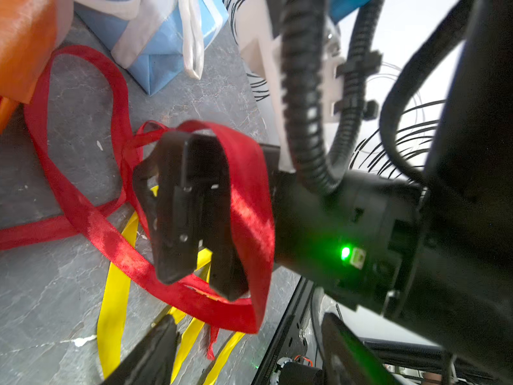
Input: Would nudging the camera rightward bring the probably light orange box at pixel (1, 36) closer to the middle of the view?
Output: no
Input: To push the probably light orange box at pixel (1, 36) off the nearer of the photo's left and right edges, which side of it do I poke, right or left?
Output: right
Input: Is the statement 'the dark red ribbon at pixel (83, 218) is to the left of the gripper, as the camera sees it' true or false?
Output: true
